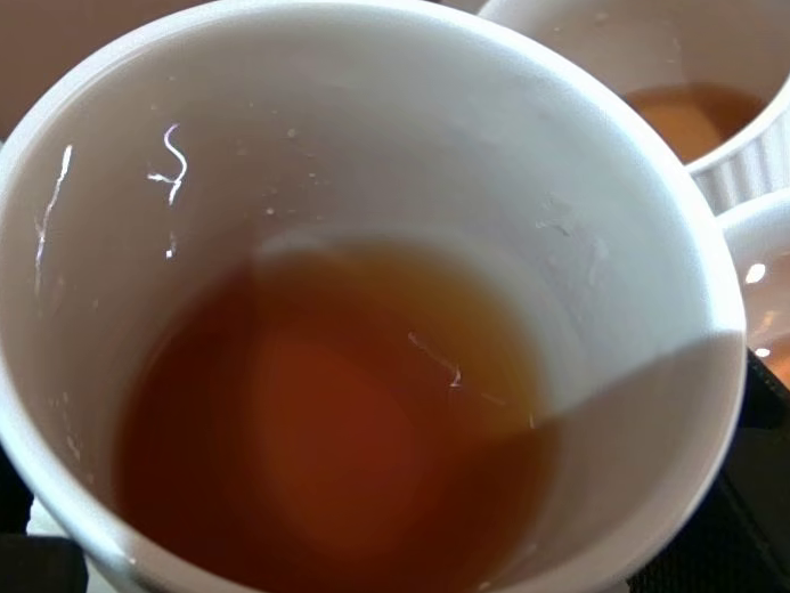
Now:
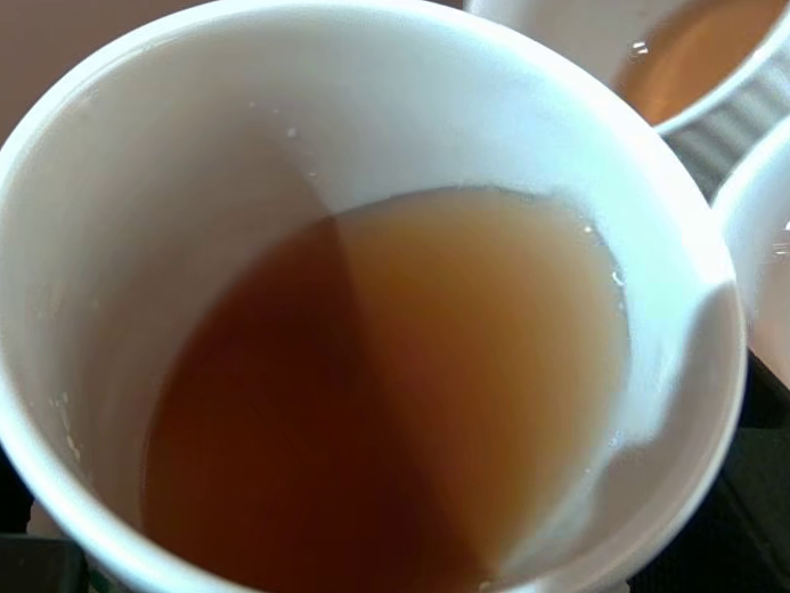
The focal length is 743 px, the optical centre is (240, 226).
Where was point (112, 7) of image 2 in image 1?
out of view
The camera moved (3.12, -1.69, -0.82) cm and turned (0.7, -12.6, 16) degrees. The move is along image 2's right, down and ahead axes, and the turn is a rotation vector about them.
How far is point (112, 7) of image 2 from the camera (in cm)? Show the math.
Match in image 1: out of view, so can't triangulate
Depth by eye ≈ 41.5 cm
